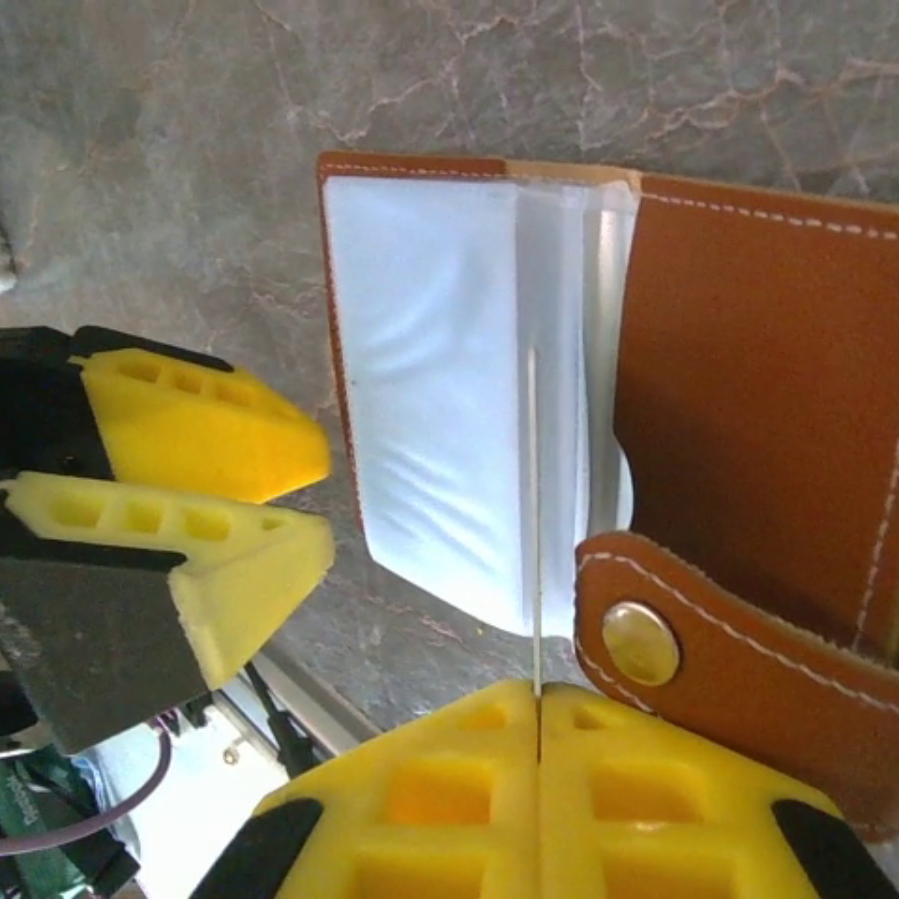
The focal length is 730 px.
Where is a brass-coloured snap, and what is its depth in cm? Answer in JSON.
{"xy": [641, 643], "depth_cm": 8.3}
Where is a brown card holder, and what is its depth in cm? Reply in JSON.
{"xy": [781, 412], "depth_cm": 8.9}
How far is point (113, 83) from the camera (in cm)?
25.3
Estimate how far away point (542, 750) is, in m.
0.072
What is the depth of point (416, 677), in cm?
23.4
